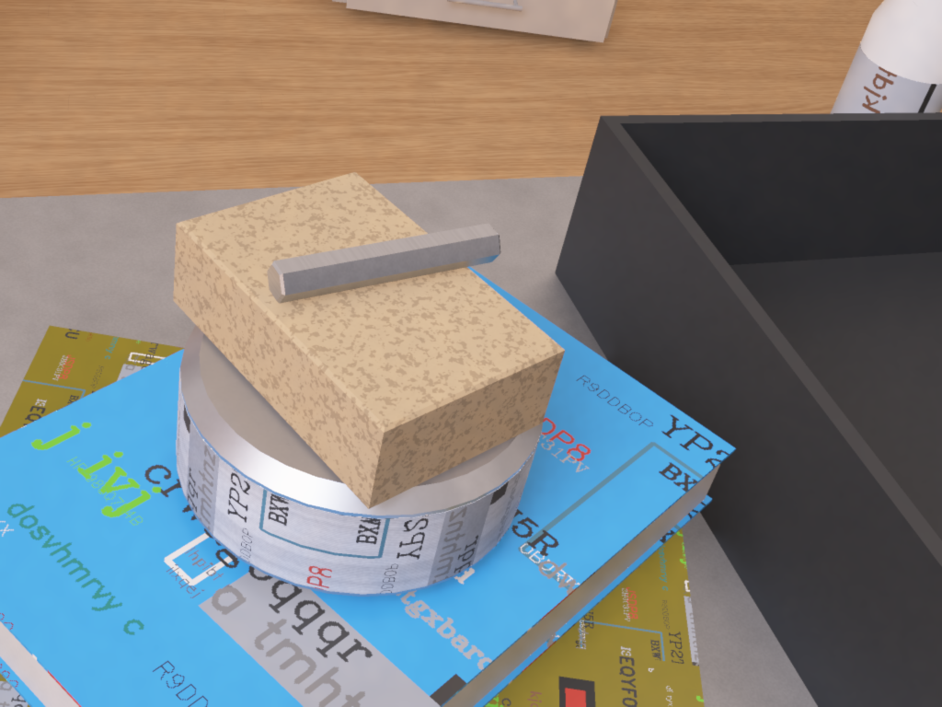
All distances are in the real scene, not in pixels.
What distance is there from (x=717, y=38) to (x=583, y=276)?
7.982ft

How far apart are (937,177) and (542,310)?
0.195m

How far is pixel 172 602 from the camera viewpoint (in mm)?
265

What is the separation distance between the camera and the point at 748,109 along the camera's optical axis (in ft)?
8.264

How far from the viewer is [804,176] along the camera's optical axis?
20.10 inches

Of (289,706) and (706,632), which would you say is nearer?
(289,706)

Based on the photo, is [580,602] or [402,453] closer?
[402,453]

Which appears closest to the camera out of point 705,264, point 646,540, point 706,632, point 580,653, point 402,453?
point 402,453

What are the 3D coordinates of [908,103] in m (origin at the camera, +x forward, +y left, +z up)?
(0.530, -0.190, 0.108)

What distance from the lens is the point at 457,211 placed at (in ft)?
1.737

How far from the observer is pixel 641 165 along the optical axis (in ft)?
1.437

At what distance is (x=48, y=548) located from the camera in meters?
0.269

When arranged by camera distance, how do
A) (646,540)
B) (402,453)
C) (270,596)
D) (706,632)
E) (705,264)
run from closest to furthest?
(402,453), (270,596), (646,540), (706,632), (705,264)

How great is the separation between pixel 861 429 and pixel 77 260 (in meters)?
0.302

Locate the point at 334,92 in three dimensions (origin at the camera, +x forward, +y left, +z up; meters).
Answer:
(2.249, 0.252, 0.481)

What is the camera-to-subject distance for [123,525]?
0.278 meters

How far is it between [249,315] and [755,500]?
0.195m

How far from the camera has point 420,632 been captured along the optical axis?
0.271 metres

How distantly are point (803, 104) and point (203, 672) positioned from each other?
252.3 centimetres

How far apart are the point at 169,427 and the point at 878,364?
1.015 feet

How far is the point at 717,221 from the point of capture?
1.678 feet

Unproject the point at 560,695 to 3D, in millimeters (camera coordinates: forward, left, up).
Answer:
(291, -21, -82)
